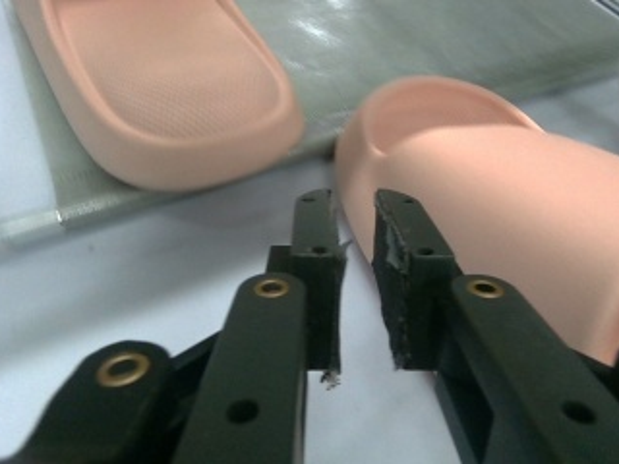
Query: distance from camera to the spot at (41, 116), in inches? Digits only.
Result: 7.5
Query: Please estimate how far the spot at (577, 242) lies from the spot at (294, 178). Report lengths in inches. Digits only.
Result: 4.8
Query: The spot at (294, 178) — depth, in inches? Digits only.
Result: 7.6
